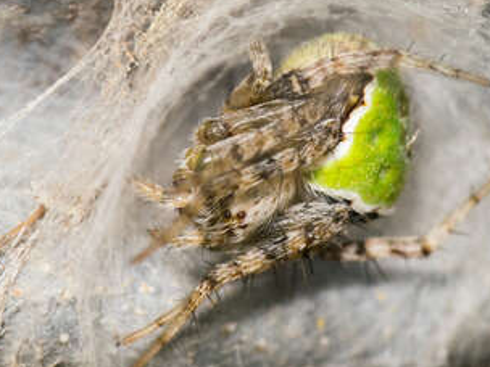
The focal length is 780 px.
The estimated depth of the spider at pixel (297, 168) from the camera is 2.7 cm.
